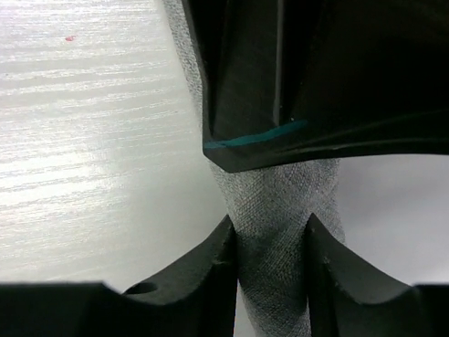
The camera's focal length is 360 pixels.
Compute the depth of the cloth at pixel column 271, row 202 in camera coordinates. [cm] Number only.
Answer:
11.3
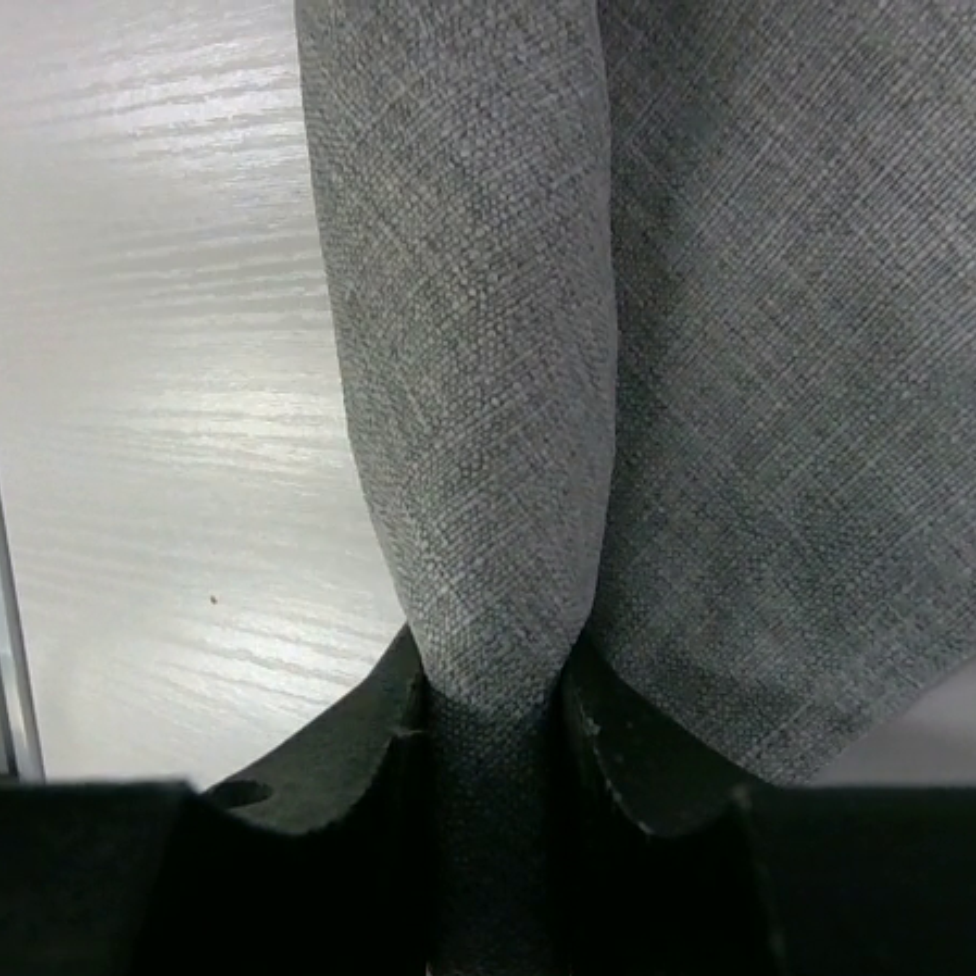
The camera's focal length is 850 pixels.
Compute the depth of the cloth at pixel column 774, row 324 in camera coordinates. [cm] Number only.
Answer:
11.8
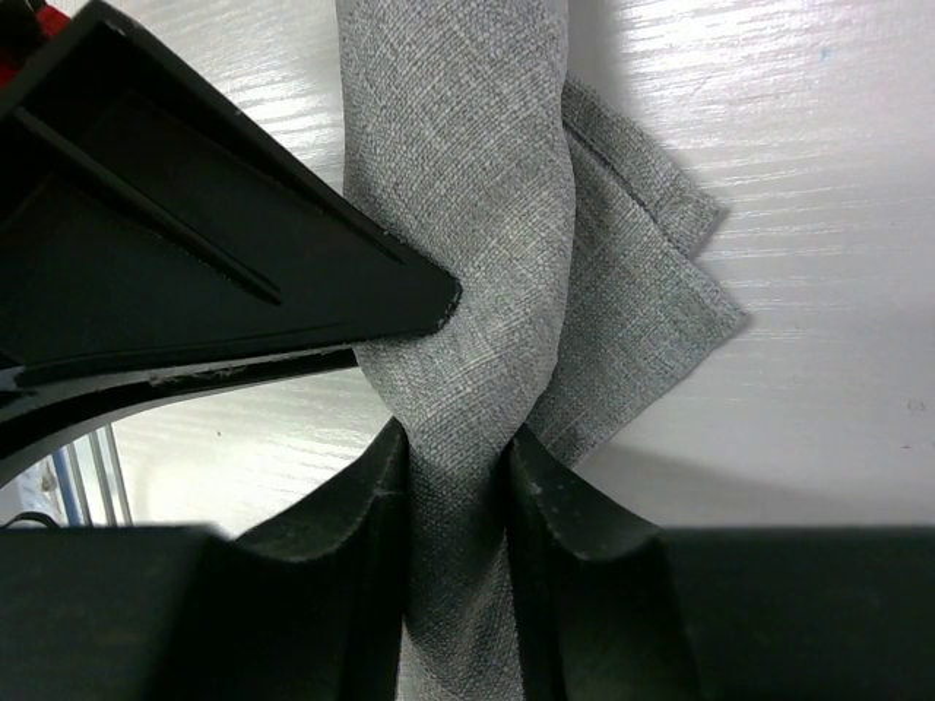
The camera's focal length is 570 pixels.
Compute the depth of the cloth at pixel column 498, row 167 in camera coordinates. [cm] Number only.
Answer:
10.8
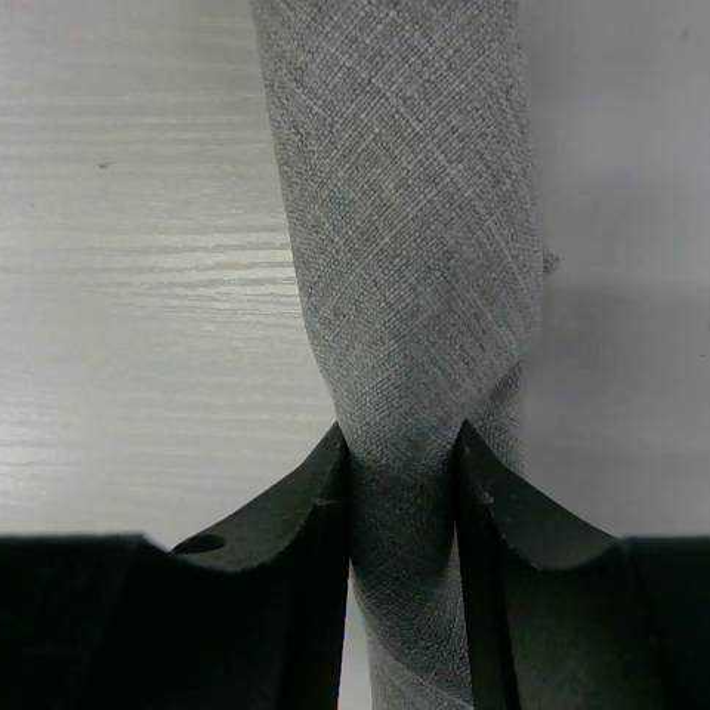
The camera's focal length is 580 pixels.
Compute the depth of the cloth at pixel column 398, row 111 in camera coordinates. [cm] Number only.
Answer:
9.8
